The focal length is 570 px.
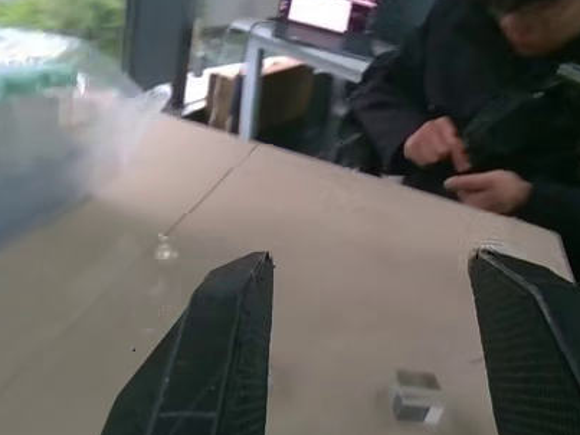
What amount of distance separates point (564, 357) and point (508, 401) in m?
0.018

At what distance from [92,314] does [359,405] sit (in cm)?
18.7

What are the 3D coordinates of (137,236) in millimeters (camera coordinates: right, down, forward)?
(-128, 16, 488)

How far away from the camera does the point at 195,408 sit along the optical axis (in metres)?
0.062

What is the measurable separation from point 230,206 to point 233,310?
498mm

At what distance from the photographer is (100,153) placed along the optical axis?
51.2cm

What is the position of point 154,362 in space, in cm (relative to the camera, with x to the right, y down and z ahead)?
(-1.7, 1.8, 7.1)

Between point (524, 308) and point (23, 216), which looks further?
point (23, 216)

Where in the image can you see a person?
(536,64)

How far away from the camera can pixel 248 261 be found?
96mm

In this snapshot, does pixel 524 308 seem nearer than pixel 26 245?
Yes

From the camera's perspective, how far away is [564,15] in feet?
2.623

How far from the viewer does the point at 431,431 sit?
0.349m

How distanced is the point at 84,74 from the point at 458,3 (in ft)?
2.132

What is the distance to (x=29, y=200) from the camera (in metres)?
0.446

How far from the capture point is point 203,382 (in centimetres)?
6.5

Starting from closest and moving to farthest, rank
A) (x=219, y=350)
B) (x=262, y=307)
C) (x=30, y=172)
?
(x=219, y=350)
(x=262, y=307)
(x=30, y=172)

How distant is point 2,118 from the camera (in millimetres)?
392
